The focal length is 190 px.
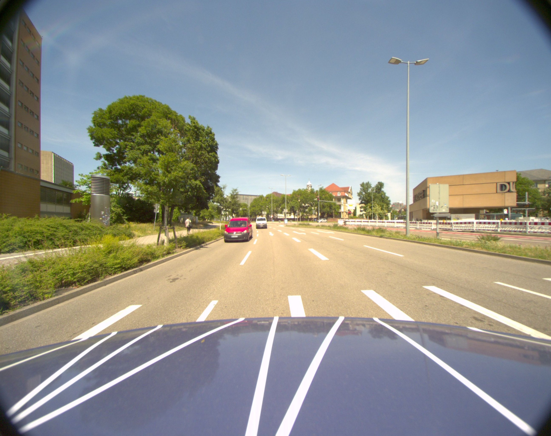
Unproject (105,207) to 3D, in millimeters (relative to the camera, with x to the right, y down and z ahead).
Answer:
(-11203, -850, 12668)

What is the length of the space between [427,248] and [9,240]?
19005 mm

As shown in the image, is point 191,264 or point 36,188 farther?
point 36,188

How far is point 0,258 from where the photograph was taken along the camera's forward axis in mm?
7829

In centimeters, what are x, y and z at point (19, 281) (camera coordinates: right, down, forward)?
(-524, 125, 394)

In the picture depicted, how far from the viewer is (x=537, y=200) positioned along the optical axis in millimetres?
72615

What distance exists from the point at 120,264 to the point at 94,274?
700 millimetres

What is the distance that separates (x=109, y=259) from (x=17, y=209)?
1767 cm

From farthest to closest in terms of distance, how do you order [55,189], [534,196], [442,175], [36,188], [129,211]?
[534,196] > [129,211] > [442,175] > [55,189] > [36,188]

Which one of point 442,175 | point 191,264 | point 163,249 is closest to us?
point 191,264

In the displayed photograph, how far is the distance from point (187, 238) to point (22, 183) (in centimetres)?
1570

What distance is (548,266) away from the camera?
5.53 meters

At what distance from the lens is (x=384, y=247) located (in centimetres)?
1028

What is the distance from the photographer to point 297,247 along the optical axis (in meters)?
11.1

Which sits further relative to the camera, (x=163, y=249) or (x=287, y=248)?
(x=287, y=248)

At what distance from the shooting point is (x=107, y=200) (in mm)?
12769

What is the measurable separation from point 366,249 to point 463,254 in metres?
3.60

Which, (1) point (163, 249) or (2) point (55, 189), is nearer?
(1) point (163, 249)

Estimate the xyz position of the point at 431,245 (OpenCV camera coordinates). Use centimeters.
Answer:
(796, 128, 992)

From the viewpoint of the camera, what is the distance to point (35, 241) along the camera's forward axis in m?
8.86

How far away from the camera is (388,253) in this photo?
28.4ft

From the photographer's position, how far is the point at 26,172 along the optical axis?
34689 millimetres

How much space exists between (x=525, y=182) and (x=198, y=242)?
123 metres
